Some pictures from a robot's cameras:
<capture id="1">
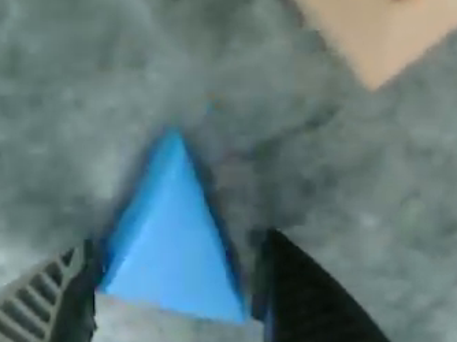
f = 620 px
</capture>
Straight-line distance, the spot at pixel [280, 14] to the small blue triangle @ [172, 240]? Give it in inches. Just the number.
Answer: 1.7
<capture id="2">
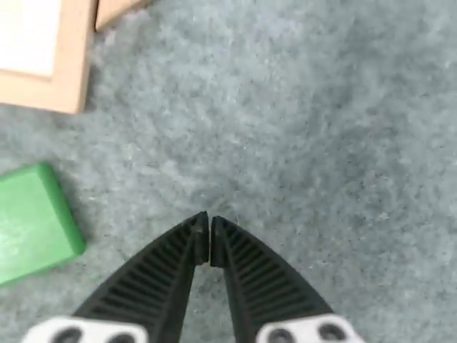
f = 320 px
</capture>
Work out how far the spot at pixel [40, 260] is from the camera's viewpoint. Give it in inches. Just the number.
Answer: 4.3
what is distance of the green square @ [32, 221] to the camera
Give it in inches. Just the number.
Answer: 4.3
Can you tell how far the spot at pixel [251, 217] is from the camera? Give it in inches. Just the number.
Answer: 5.1
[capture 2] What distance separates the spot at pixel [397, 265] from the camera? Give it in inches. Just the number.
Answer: 5.6
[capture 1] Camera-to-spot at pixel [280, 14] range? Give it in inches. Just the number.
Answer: 3.9
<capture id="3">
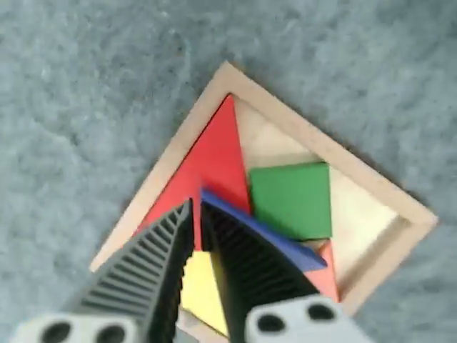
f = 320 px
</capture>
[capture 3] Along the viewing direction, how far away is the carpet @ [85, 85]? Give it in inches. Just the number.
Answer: 6.0
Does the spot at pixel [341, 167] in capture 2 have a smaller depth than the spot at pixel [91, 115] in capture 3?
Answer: yes
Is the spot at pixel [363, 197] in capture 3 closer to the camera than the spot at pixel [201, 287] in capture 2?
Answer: no
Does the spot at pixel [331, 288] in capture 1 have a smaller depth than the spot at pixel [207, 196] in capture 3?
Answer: yes
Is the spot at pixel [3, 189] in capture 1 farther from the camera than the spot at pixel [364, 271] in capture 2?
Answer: no
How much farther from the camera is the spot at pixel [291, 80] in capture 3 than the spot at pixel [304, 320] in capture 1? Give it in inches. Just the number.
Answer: 1.7
